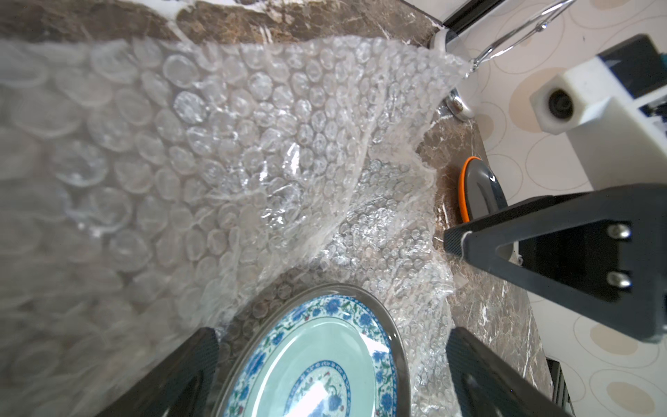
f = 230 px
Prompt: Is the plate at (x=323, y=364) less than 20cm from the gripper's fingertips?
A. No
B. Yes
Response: B

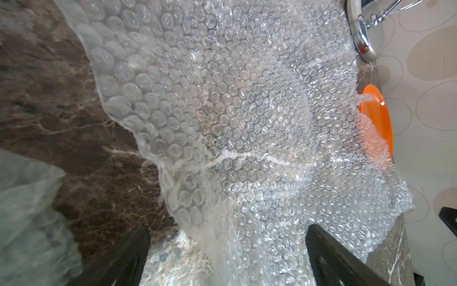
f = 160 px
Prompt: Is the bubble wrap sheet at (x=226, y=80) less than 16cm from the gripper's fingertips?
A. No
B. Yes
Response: B

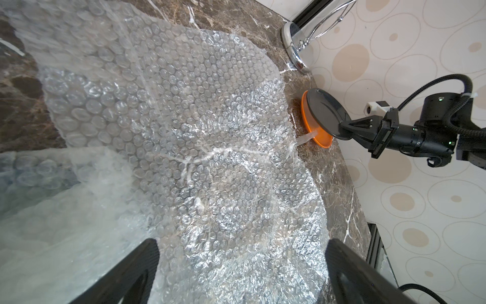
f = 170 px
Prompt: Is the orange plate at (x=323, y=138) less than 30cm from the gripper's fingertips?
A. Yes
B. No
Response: B

